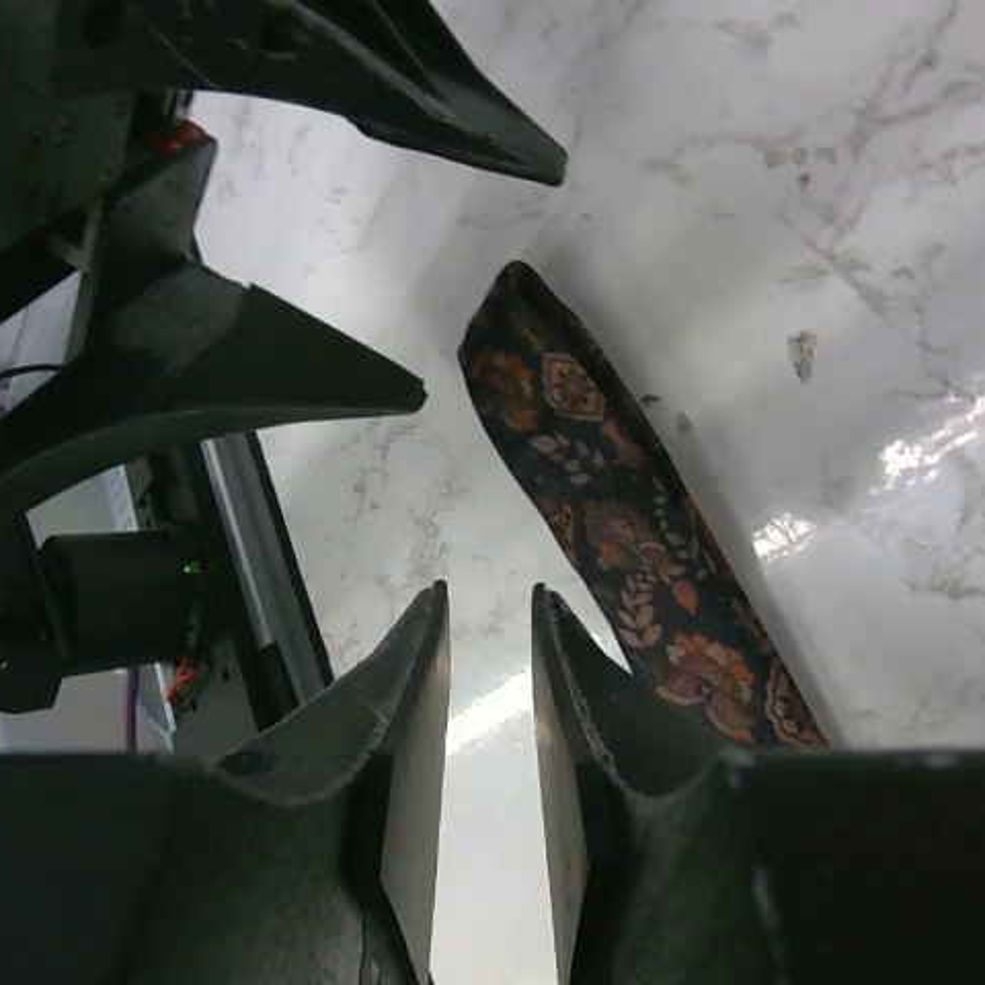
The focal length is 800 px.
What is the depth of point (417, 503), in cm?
27.4
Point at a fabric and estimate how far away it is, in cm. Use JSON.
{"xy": [567, 425], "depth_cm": 19.8}
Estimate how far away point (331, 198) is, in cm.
30.9
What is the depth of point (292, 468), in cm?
33.5
